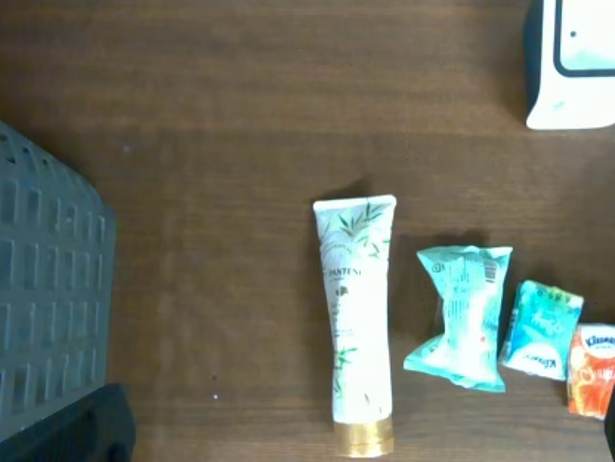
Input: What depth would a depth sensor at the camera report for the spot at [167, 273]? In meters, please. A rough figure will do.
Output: 0.46 metres
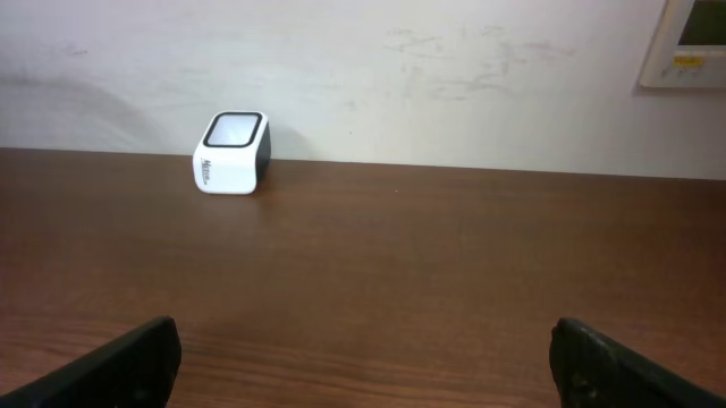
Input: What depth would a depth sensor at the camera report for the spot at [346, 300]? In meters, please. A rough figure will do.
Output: 0.34 metres
